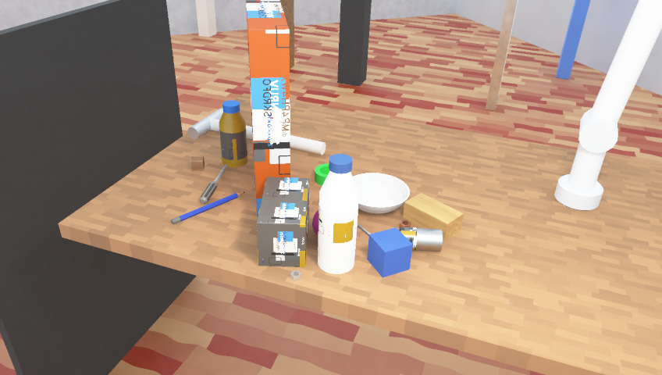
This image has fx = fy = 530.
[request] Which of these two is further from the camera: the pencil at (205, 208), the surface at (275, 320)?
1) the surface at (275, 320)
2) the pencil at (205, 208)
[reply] 1
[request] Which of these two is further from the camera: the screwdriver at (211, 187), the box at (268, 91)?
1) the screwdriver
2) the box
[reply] 1
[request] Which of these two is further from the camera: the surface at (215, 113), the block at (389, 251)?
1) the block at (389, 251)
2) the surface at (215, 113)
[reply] 2
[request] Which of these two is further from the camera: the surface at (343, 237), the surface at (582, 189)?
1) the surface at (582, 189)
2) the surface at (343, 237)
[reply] 1
